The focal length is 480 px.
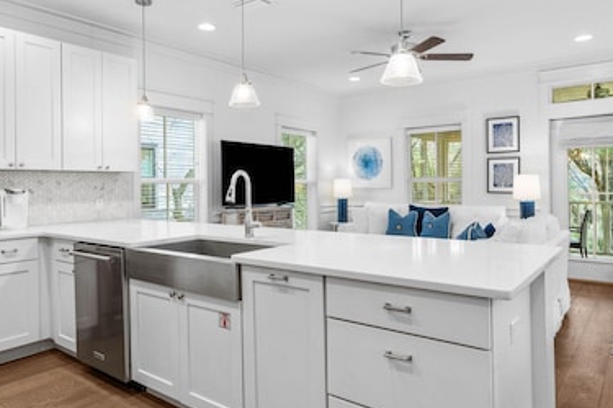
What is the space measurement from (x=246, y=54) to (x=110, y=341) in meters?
3.55

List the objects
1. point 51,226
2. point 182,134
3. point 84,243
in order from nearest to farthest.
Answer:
point 84,243
point 51,226
point 182,134

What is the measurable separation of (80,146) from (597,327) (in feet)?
14.6

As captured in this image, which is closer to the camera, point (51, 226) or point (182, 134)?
point (51, 226)

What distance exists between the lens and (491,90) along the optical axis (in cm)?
627

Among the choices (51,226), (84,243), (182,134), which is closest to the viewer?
(84,243)

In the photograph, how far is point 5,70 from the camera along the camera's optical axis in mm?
3331

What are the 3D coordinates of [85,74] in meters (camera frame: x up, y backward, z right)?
(1.05, -3.80, -1.79)

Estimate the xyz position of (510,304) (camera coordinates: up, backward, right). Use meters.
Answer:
(-0.34, -1.68, 0.70)

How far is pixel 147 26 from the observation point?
14.1 feet

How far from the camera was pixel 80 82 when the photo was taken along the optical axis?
3772 mm

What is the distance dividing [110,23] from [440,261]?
3686mm

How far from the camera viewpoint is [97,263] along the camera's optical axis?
287 cm

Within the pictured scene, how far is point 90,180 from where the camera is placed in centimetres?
418

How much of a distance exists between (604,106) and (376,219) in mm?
2893

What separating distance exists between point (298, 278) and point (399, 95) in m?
5.56

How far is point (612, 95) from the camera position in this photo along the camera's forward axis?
5510 mm

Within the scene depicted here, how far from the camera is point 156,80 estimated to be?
15.6 ft

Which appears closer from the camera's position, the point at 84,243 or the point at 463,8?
the point at 84,243

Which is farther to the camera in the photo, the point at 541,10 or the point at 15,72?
the point at 541,10

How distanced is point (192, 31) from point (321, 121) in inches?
122

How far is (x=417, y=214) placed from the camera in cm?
581

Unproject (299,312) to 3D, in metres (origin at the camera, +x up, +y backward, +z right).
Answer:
(-0.44, -1.98, -0.03)
